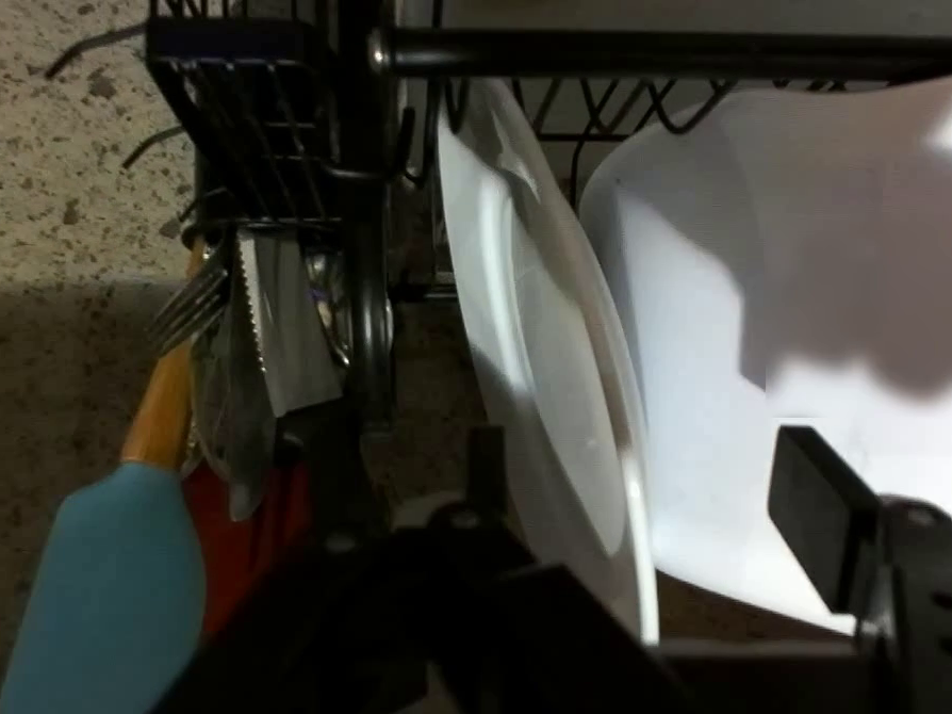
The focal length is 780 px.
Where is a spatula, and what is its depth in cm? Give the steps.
Position in the image: (110, 630)
Endpoints: (53, 526), (204, 573)
Span in pixels = √((204 - 53)² + (573 - 526)²) = 158 px
Real span ≈ 5.5 cm
Distance from the camera = focal length × real span / span in pixels = 780 × 5.5 / 158 = 27.2 cm
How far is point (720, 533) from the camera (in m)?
0.222
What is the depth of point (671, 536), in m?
0.239
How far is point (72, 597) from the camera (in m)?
0.272
